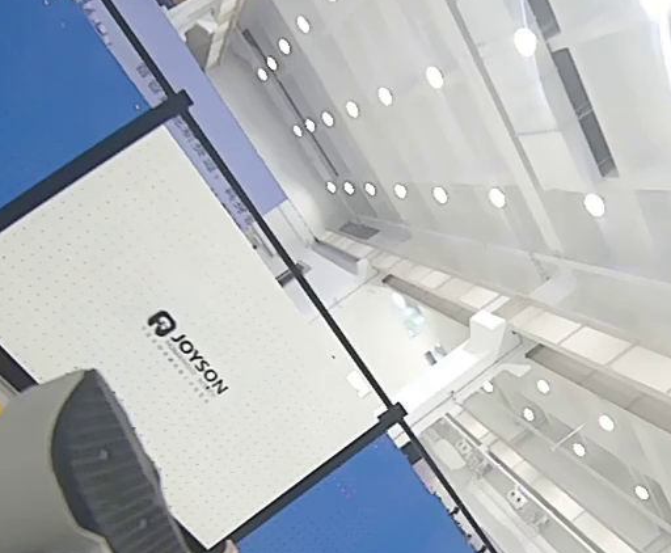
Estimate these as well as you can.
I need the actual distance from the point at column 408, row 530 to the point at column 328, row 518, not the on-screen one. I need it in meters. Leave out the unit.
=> 0.42
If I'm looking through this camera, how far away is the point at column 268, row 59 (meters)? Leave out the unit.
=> 16.29
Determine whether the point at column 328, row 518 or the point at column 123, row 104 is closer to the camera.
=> point at column 123, row 104
